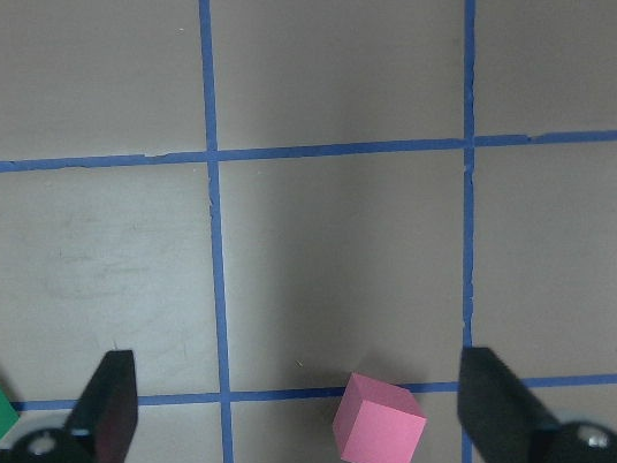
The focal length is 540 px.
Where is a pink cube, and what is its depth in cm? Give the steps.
Pixel: (380, 419)
Opposite edges: (338, 412), (418, 439)
Size in pixels = √((418 - 338)² + (439 - 412)²) = 84 px
Physical size ≈ 7.6 cm
Depth = focal length · physical size / size in pixels = 540 · 7.6 / 84 = 48.9 cm
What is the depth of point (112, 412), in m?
0.122
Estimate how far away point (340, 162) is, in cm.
50.1
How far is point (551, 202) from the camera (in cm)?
50.6
